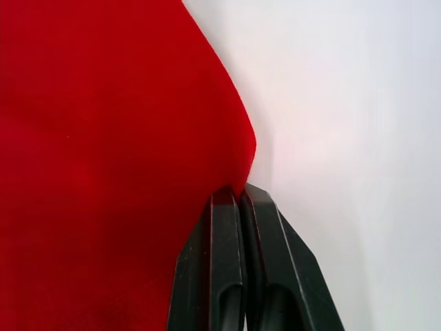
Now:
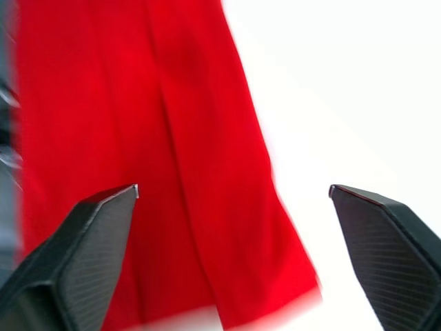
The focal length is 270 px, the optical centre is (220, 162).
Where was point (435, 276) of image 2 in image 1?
on the gripper
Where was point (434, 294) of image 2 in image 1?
on the gripper
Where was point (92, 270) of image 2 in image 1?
on the gripper
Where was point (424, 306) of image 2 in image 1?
on the gripper
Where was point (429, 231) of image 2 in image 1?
on the gripper
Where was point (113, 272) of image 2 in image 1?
on the gripper
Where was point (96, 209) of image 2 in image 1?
on the gripper
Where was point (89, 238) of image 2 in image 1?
on the gripper
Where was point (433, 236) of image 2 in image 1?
on the gripper
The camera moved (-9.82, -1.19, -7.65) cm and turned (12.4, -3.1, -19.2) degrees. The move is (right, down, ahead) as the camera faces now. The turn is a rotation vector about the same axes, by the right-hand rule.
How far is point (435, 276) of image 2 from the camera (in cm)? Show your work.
Match in image 1: it moves with the camera, so can't triangulate
Depth by eye ~ 5.5 cm
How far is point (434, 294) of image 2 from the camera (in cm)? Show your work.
Match in image 1: it moves with the camera, so can't triangulate
Depth by eye ~ 5.5 cm
